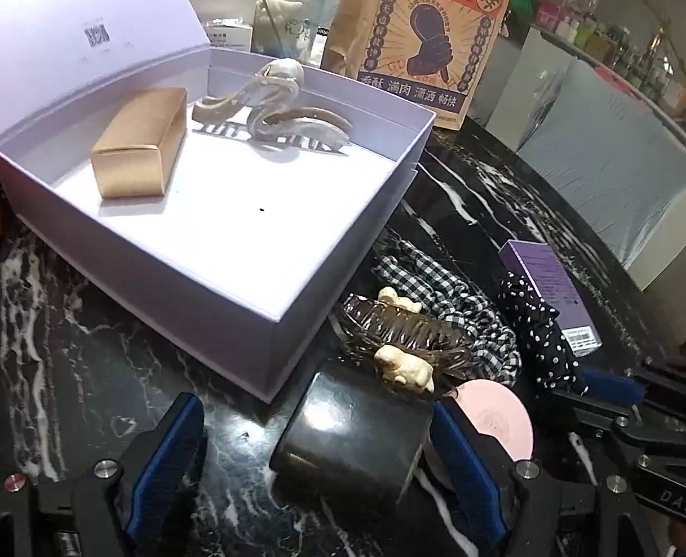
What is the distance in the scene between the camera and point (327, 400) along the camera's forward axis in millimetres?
105

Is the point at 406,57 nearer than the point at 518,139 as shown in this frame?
Yes

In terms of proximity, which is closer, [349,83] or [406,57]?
[349,83]

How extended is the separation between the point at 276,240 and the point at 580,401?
0.599 ft

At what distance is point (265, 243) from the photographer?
18.4 centimetres

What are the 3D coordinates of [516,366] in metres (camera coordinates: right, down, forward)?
(0.085, 0.041, 0.149)

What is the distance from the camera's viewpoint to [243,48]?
1.009 feet

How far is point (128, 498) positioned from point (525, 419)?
153 millimetres

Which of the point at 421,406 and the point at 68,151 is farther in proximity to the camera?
the point at 68,151

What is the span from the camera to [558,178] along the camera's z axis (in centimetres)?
72.8

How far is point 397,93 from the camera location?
0.317m

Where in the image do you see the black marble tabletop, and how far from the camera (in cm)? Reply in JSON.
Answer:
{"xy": [61, 330], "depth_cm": 12.5}

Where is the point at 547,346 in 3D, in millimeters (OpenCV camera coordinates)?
(113, 34, 164)

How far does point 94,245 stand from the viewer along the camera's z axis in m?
0.115

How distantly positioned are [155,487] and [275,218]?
16.0 centimetres

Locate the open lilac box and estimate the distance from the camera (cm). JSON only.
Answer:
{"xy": [315, 285], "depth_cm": 11.4}

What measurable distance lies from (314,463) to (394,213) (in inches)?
7.05

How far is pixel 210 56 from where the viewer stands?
0.264m

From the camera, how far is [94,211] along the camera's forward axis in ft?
0.558
